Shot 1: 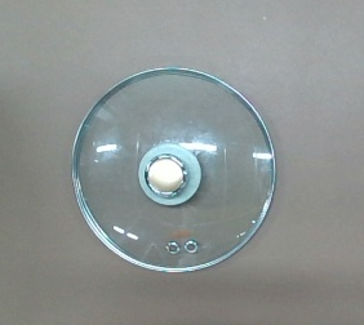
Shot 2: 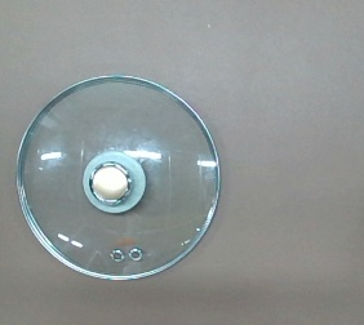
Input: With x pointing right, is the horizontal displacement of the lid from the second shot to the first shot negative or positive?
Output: positive
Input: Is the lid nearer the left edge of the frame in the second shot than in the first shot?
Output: yes
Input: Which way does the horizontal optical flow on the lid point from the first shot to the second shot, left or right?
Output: left
